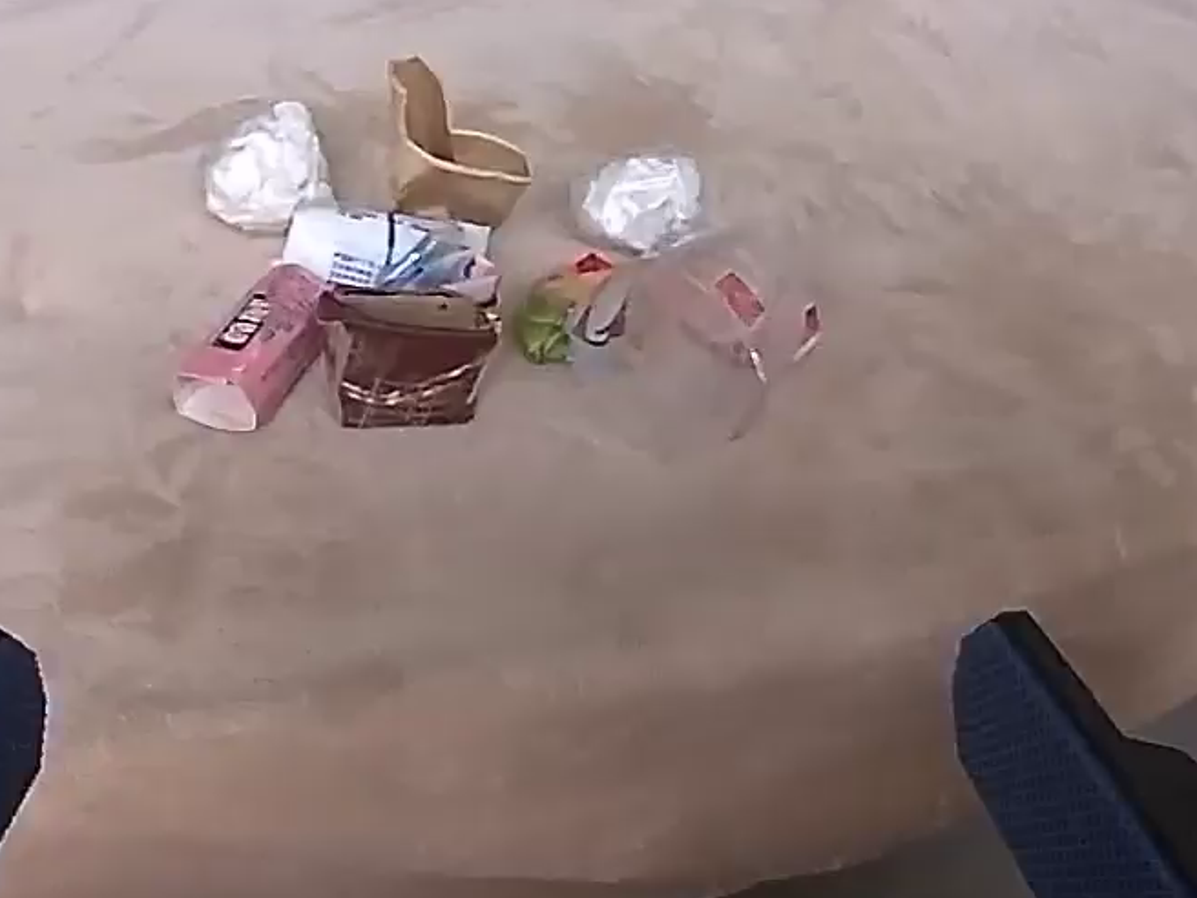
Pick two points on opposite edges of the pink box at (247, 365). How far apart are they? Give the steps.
Actual size ≈ 6.7 cm
Opposite edges: (195, 420), (323, 288)
Apparent size = sqrt((323 - 195)^2 + (420 - 288)^2) = 184 px
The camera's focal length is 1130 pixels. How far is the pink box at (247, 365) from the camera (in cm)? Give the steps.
Distance from the camera = focal length * actual size / apparent size = 1130 * 6.7 / 184 = 41.1 cm
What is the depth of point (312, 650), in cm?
31.5
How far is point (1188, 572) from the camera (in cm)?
41.6
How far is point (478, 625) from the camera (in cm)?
32.9
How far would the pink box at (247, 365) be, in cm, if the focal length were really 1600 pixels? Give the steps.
Distance from the camera = focal length * actual size / apparent size = 1600 * 6.7 / 184 = 58.3 cm
